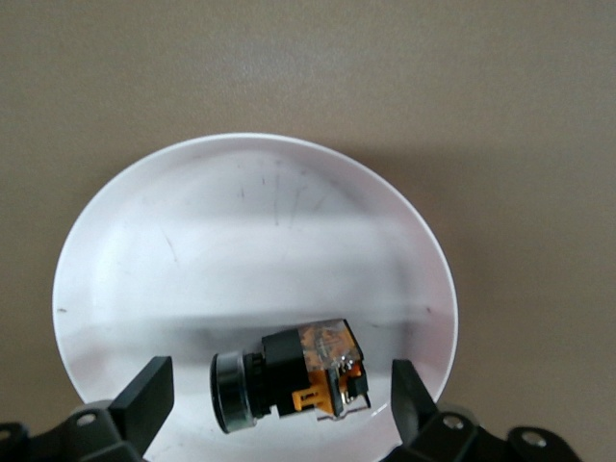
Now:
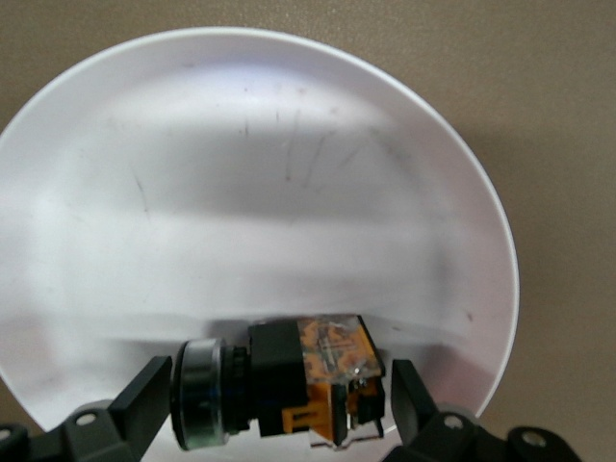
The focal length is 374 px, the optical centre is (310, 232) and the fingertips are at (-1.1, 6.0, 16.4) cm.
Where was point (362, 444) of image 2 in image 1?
[355, 414]
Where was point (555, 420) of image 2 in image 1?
[505, 383]
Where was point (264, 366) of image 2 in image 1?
[276, 363]
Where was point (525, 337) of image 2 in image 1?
[469, 321]
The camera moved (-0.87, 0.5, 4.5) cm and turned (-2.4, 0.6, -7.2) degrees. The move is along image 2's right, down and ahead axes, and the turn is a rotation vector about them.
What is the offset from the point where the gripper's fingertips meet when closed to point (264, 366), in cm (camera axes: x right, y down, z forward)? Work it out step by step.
In image 1: (276, 363)
Lens distortion: small
Corrected for the turn = (276, 363) rotated by (2.4, -0.6, 7.2) degrees = (258, 340)
Disparity in y = 340 − 366 = -26 px
Pixels from centre = 340 − 232 = 108 px
Depth = (focal length × move down − pixels from centre × move ahead) / disparity = (374 × 0.5 − 108 × 4.5) / (-26) = (187 − 486) / (-26) = -299 / (-26) = 11.5 cm
Right of the camera = (x − centre x) × depth / focal length = (264 − 310) × 11.5 / 374 = -1.4 cm
Down from the camera = (y − centre y) × depth / focal length = (366 − 232) × 11.5 / 374 = 4.1 cm
From the fingertips = (right, down, depth) − fingertips = (-1.4, 4.1, 11.5) − (-1.1, 6.0, 16.4) = (-0.3, -1.9, -4.9) cm
Would closing now pinch that exact spot? no
